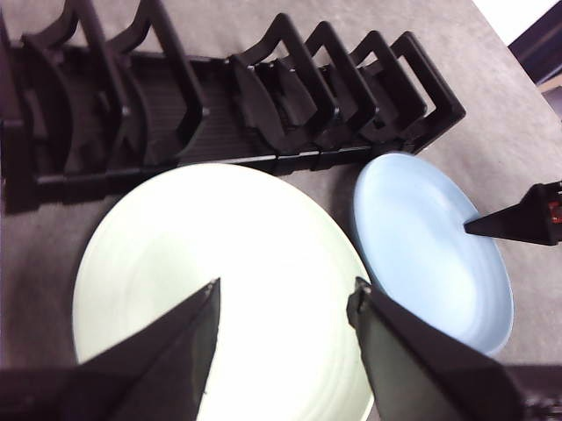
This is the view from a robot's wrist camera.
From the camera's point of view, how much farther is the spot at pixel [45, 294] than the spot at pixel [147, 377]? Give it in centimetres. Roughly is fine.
14 cm
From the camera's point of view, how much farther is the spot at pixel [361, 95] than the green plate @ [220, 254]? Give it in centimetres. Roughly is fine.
6 cm
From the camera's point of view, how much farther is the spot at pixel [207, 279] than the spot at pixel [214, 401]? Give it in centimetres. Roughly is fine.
4 cm
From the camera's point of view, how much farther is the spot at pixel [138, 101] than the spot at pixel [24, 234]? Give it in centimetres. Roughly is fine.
4 cm
